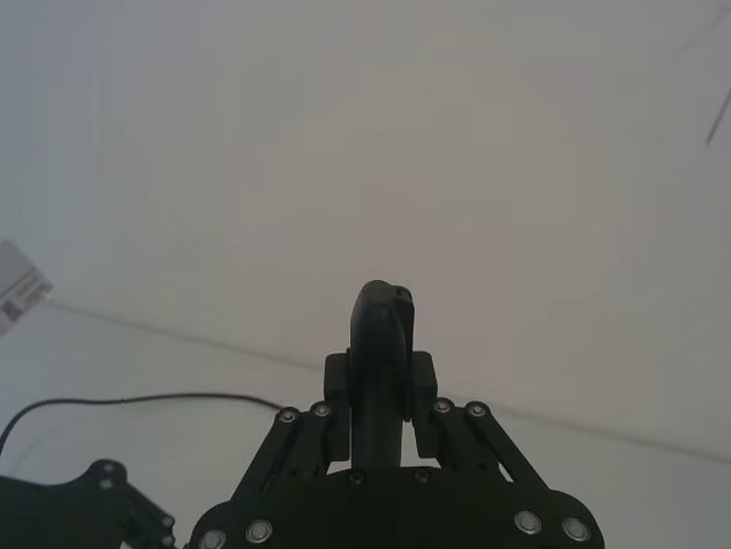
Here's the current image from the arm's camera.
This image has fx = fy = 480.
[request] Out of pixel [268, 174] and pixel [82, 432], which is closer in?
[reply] That would be pixel [82, 432].
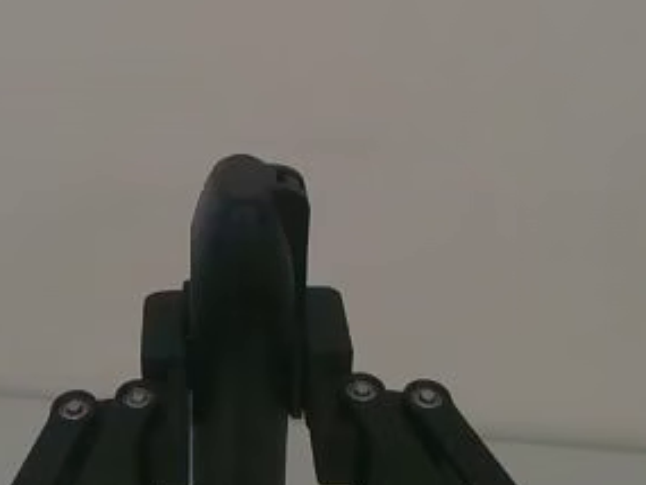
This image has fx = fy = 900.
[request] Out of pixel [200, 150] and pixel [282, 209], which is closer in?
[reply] That would be pixel [282, 209].
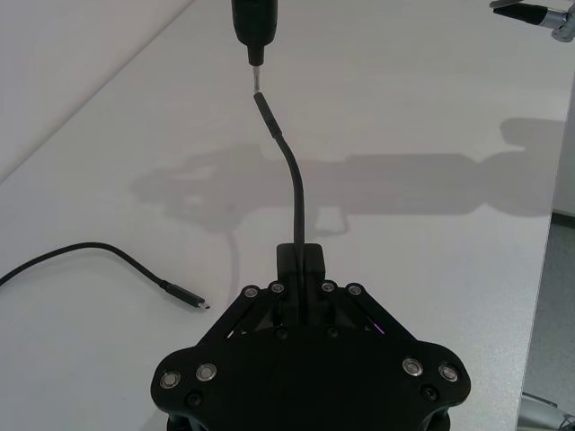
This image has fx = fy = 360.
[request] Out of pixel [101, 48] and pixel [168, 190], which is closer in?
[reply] That would be pixel [168, 190].
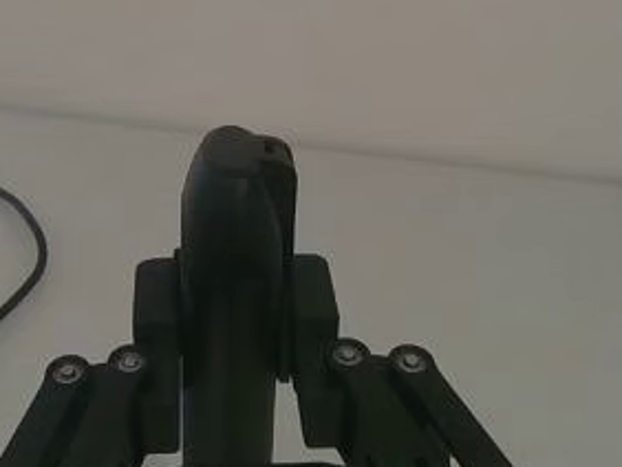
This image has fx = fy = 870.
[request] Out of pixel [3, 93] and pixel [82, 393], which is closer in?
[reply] That would be pixel [82, 393].
